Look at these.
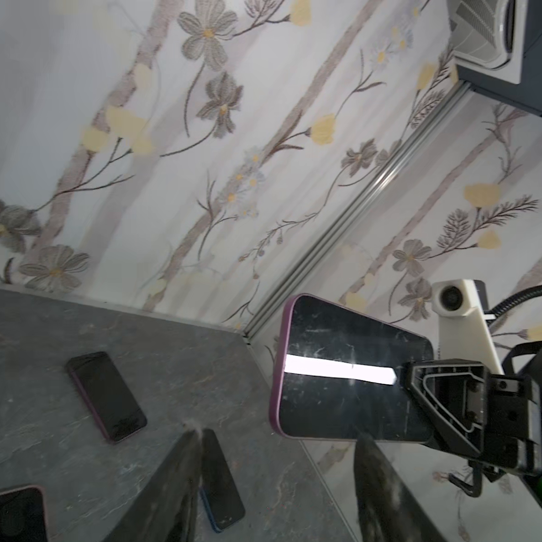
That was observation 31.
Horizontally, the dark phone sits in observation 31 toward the left.
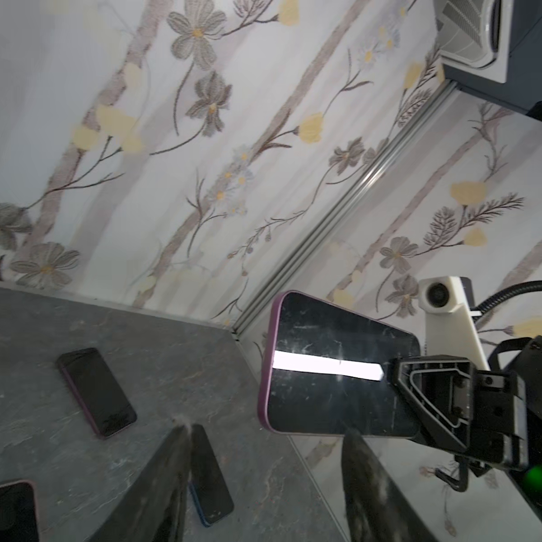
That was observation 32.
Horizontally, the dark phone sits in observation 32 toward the left.
